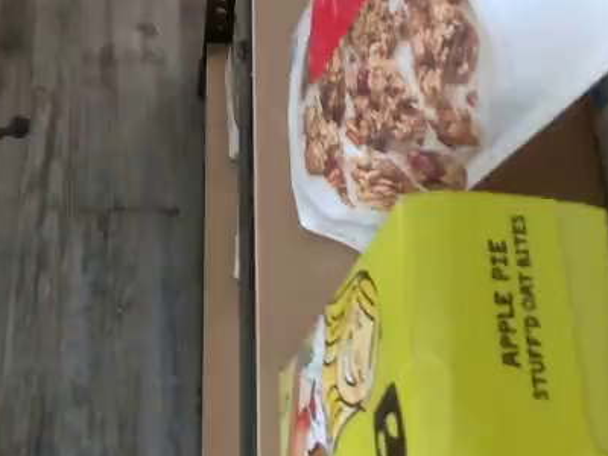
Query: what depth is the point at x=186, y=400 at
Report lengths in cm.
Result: 104.5
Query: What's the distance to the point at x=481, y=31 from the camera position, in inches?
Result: 9.7
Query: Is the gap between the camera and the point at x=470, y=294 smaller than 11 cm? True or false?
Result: False.
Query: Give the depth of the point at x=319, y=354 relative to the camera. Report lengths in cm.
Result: 26.9
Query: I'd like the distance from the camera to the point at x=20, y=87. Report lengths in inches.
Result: 47.0
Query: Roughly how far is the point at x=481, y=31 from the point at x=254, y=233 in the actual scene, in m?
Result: 0.150
